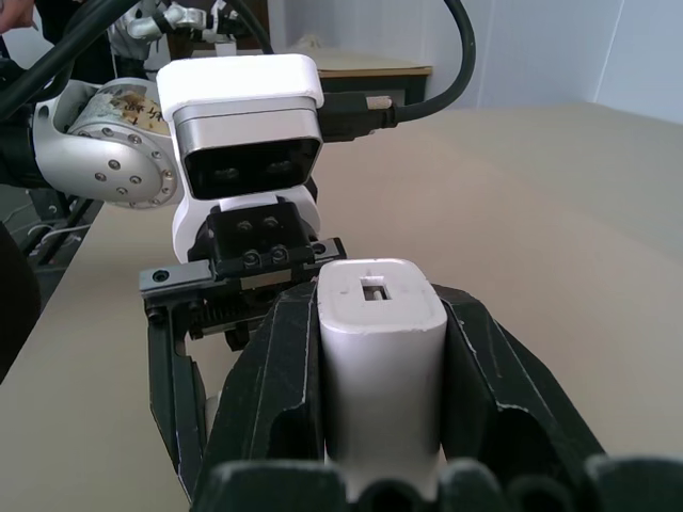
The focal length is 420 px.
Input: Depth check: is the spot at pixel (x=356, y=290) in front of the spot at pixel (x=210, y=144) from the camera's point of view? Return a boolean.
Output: True
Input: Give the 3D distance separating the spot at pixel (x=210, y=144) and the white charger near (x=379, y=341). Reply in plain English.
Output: From the spot at pixel (x=210, y=144) to the white charger near (x=379, y=341) it is 7.4 cm.
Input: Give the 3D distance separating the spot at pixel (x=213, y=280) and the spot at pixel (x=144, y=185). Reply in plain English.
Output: Straight-line distance, the spot at pixel (x=213, y=280) to the spot at pixel (x=144, y=185): 10.7 cm.
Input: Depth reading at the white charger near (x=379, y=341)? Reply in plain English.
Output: Measured from the camera, the white charger near (x=379, y=341) is 6.8 cm away.
